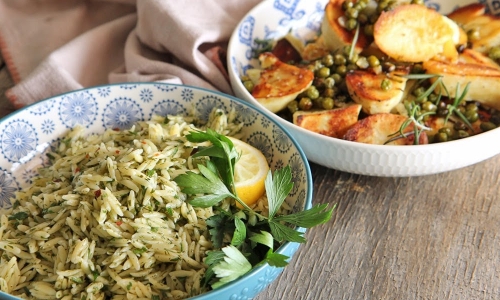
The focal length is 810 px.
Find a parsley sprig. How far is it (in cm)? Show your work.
Location: (244, 221)
Endpoints: (190, 133), (278, 265)
Size in pixels = √((278 − 190)² + (265 − 133)²) = 159 px
Real size ≈ 11.2 cm
Distance = focal length × real size ÷ size in pixels = 810 × 11.2 ÷ 159 = 57.1 cm
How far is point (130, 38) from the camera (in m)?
0.815
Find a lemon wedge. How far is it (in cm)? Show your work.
Location: (249, 172)
Endpoints: (246, 143), (251, 204)
Size in pixels = √((251 − 246)² + (204 − 143)²) = 61 px
Real size ≈ 4.7 cm
Distance = focal length × real size ÷ size in pixels = 810 × 4.7 ÷ 61 = 62.4 cm
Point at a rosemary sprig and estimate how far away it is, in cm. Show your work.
Location: (421, 116)
Endpoints: (385, 142), (469, 82)
Size in pixels = √((469 − 385)² + (142 − 82)²) = 103 px
Real size ≈ 8.6 cm
Distance = focal length × real size ÷ size in pixels = 810 × 8.6 ÷ 103 = 67.6 cm
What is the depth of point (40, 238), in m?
0.563
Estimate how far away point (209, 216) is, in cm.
57.7
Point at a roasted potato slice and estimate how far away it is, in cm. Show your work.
Location: (381, 130)
Endpoints: (347, 130), (424, 132)
Size in pixels = √((424 − 347)² + (132 − 130)²) = 77 px
Real size ≈ 6.4 cm
Distance = focal length × real size ÷ size in pixels = 810 × 6.4 ÷ 77 = 67.3 cm
